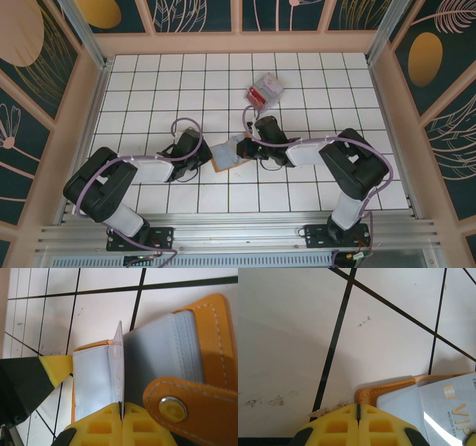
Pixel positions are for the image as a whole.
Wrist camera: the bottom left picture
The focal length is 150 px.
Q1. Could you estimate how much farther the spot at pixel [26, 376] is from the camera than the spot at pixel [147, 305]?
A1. 0.025m.

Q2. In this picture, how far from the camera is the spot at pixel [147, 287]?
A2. 0.113m.

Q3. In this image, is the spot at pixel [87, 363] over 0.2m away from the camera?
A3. No.

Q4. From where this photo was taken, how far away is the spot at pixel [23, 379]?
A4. 0.137m.

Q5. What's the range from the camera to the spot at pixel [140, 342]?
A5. 0.090m.

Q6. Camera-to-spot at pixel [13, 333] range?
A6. 0.388m.

